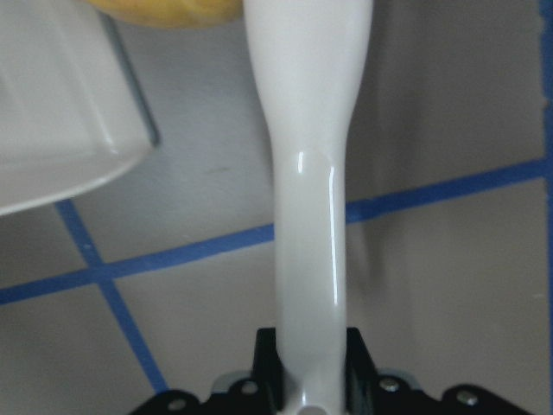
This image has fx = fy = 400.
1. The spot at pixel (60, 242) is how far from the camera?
21.4cm
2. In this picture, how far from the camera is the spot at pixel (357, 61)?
12.5cm
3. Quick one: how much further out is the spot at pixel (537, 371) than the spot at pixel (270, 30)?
11.9cm
